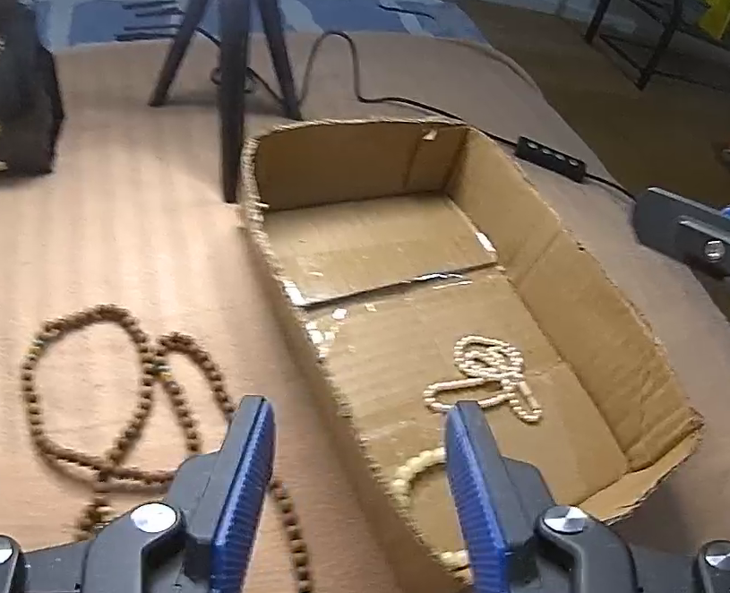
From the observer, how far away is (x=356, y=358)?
294 millimetres

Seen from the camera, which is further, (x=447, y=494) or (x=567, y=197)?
(x=567, y=197)

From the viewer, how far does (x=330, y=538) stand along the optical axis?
23.4 centimetres

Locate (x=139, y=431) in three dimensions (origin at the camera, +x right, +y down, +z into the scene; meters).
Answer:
(-0.107, 0.065, 0.243)

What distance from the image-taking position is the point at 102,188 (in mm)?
336

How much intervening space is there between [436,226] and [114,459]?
0.827 feet

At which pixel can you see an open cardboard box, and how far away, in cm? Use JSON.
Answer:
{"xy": [570, 265], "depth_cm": 31.7}

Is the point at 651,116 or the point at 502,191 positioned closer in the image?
the point at 502,191

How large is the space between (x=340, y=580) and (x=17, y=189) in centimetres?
31.4

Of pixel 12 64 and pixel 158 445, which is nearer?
pixel 158 445

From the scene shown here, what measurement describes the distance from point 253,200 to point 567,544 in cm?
22.8

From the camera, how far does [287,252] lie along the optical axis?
327mm

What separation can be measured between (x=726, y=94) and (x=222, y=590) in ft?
8.574

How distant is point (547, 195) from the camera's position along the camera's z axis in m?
0.443

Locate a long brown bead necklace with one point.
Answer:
[140, 417]

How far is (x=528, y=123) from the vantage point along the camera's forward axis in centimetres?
52.9

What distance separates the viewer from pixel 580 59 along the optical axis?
1.607 meters

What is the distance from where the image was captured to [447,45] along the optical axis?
1.979ft

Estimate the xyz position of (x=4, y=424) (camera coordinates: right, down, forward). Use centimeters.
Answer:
(-17.5, 6.4, 22.3)
